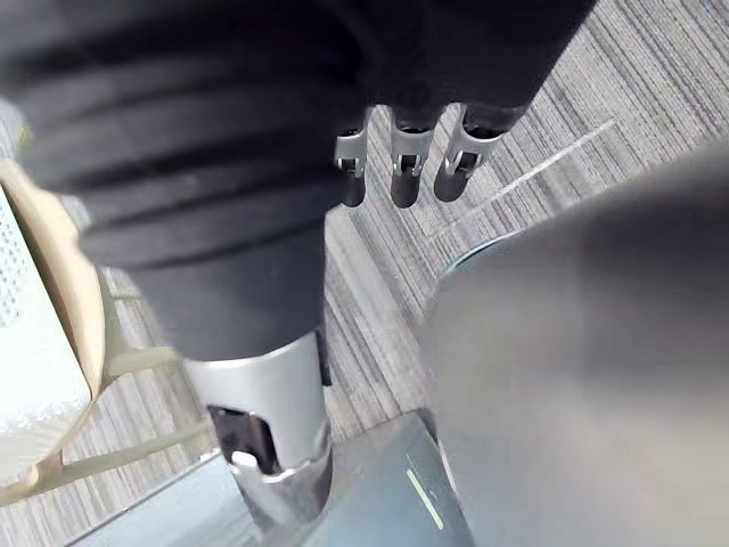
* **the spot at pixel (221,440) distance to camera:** 7.2 centimetres
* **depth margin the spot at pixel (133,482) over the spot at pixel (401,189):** 93.0 centimetres
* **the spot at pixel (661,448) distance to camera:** 6.6 centimetres
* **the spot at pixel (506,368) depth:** 6.6 centimetres
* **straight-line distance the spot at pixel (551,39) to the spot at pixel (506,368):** 6.6 centimetres
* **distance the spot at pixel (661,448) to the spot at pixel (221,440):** 8.7 centimetres
